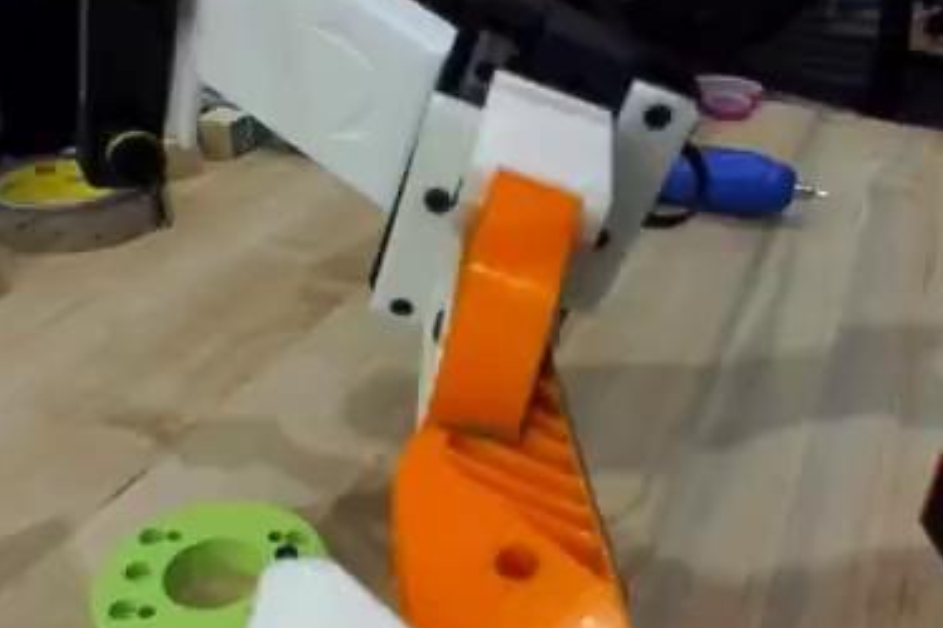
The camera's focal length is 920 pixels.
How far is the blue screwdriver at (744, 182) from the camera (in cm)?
65.1
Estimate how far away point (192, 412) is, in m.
0.463
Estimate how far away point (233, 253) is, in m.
0.601
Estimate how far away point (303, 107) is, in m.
0.282
